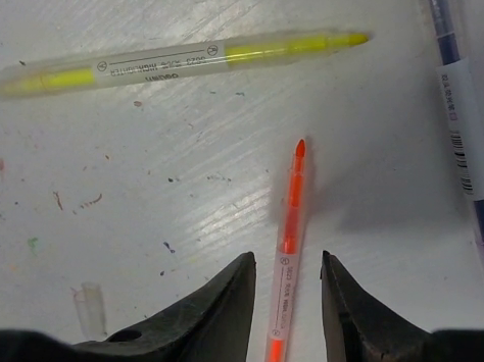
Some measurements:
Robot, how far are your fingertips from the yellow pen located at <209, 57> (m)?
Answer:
0.078 m
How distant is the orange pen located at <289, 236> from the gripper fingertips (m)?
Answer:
0.020 m
